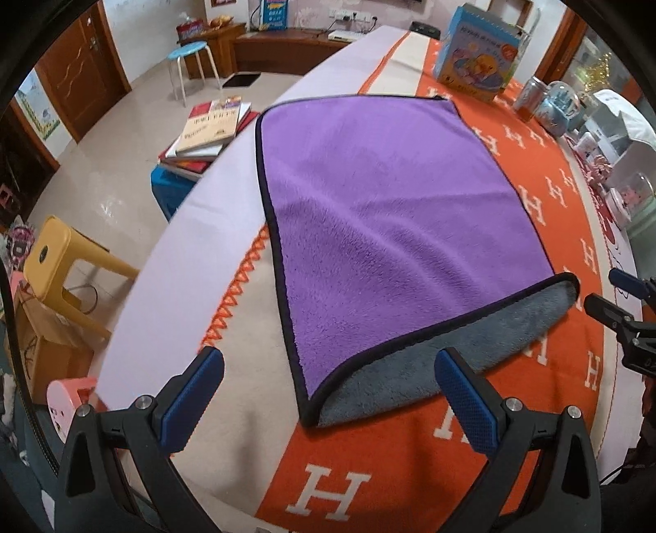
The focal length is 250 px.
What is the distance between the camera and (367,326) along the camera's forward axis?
166 mm

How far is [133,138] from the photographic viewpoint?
1.28 metres

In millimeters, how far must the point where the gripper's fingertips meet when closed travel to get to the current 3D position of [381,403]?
54

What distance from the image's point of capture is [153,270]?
176 mm

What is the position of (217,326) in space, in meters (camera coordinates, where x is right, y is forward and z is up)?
(-0.077, 0.164, -0.034)

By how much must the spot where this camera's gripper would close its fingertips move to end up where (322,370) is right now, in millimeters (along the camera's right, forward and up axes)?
(-2, 23, -25)

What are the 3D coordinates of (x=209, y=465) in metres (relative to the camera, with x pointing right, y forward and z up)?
(-0.082, 0.126, -0.132)

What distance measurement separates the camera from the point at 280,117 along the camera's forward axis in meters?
0.24

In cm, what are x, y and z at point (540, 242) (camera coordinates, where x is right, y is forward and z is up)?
(24.6, 21.1, 4.0)

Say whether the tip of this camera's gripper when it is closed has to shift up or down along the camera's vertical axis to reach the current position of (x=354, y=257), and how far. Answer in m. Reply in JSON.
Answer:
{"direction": "up", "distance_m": 0.049}

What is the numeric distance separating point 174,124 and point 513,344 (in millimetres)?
2054

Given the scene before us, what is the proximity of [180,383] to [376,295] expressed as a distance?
13.5 centimetres

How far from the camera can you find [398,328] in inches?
6.58

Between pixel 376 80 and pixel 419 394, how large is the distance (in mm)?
419

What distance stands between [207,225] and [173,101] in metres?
2.24

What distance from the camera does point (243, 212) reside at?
7.78 inches

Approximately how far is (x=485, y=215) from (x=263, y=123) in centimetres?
25.6

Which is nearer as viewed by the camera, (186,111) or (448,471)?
(448,471)

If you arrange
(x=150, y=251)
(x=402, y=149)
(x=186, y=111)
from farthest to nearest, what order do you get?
(x=186, y=111)
(x=150, y=251)
(x=402, y=149)

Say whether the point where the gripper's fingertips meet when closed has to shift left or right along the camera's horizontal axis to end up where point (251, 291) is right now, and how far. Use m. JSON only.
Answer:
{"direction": "left", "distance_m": 0.053}

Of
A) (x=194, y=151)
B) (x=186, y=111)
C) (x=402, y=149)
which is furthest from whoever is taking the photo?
(x=186, y=111)

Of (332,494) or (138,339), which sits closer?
(332,494)

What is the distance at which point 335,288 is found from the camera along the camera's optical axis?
0.568 feet

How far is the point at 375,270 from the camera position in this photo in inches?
7.05

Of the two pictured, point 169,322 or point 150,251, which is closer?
point 169,322

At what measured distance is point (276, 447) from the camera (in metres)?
0.14

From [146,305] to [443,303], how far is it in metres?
0.23
